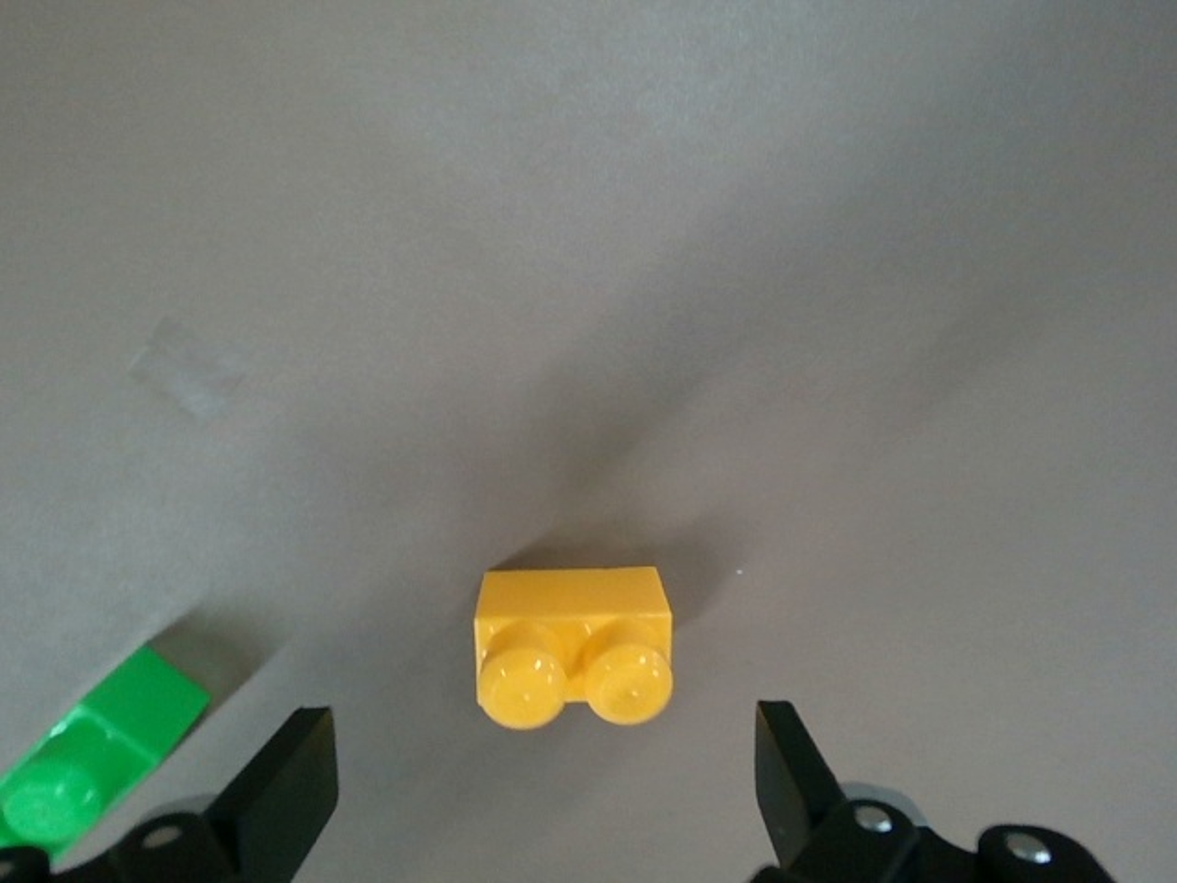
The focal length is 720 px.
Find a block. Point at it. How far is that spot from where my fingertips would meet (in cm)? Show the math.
Where the fingertips would meet: pixel (549, 719), depth ≈ 16.4 cm
Block: pixel (561, 635), depth ≈ 22.5 cm
Forward = object depth - fingertip depth = 22.5 - 16.4 = 6.1 cm
Right of the fingertips ≈ 0.0 cm
Down from the fingertips ≈ -0.3 cm
Total distance = √(forward² + right² + down²) = √(6.1² + 0.0² + (-0.3)²) = 6.1 cm
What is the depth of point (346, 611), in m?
0.254
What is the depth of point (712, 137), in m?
0.227
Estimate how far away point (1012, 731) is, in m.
0.288
